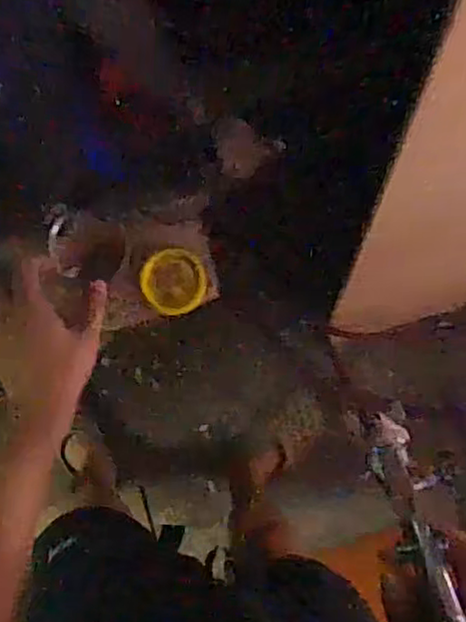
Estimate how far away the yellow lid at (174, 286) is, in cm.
62.7
